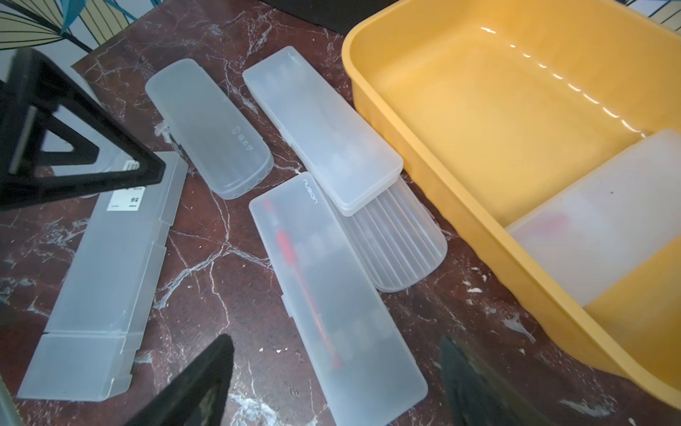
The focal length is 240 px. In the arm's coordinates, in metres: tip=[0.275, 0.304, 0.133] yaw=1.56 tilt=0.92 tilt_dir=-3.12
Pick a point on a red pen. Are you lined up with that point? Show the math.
Red pen: pixel (287, 249)
Spot straight below the gripper: (341, 340)
Gap right in the image ≈ -0.048 m
Gap up in the image ≈ 0.067 m
Image right, in the arm's axes = (cos(yaw), sin(yaw)) = (cos(1.56), sin(1.56)) = (0.011, 1.000)
Image up, in the arm's axes = (-sin(yaw), cos(yaw)) = (-1.000, 0.011)
Move = gap right * image right + gap up * image up = -0.048 * (0.011, 1.000) + 0.067 * (-1.000, 0.011) = (-0.068, -0.047) m
New position = tip + move = (0.275, 0.304) + (-0.068, -0.047) = (0.207, 0.257) m
Length of the move = sqrt((-0.068)^2 + (-0.047)^2) = 0.083 m
Lined up (within 0.02 m)? 0.083 >= 0.02, so no
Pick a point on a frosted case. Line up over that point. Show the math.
Frosted case: pixel (320, 122)
Spot straight below the gripper: (341, 340)
Gap right in the image ≈ -0.019 m
Gap up in the image ≈ 0.181 m
Image right, in the arm's axes = (cos(yaw), sin(yaw)) = (cos(1.56), sin(1.56)) = (0.011, 1.000)
Image up, in the arm's axes = (-sin(yaw), cos(yaw)) = (-1.000, 0.011)
Move = gap right * image right + gap up * image up = -0.019 * (0.011, 1.000) + 0.181 * (-1.000, 0.011) = (-0.181, -0.017) m
New position = tip + move = (0.275, 0.304) + (-0.181, -0.017) = (0.094, 0.287) m
Length of the move = sqrt((-0.181)^2 + (-0.017)^2) = 0.182 m
Lined up to begin with (within 0.02 m)? 0.182 >= 0.02, so no
